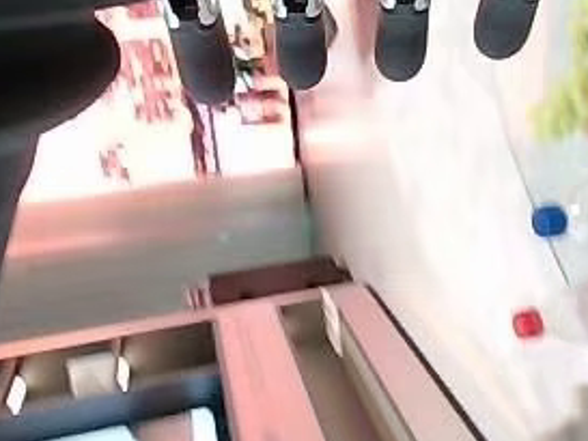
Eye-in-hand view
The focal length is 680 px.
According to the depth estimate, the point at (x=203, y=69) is 19.4 centimetres from the camera.
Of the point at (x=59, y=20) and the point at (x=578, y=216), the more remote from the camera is the point at (x=578, y=216).
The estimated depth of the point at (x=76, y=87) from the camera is 5.7 centimetres.
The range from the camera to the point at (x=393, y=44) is 18.3 centimetres.
